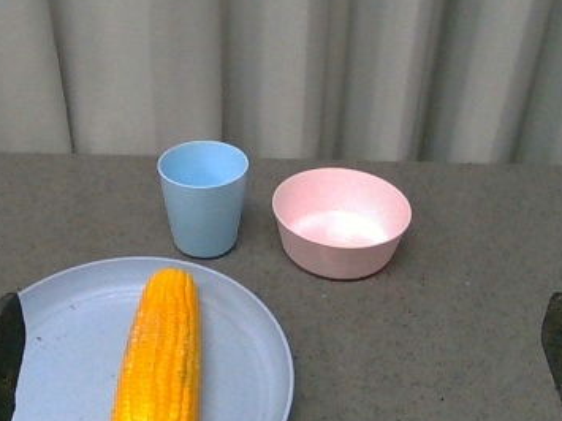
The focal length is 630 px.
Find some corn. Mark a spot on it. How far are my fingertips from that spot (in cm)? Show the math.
Where the fingertips would meet: pixel (268, 309), depth ≈ 10.0 cm
Corn: pixel (160, 372), depth ≈ 38.3 cm
Forward = object depth − fingertip depth = 38.3 − 10.0 = 28.3 cm
Right of the fingertips ≈ -4.3 cm
Down from the fingertips ≈ 10.3 cm
Straight-line distance = √(forward² + right² + down²) = √(28.3² + (-4.3)² + 10.3²) = 30.4 cm
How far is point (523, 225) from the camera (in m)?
0.598
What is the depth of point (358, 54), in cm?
68.6
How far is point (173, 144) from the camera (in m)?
0.708
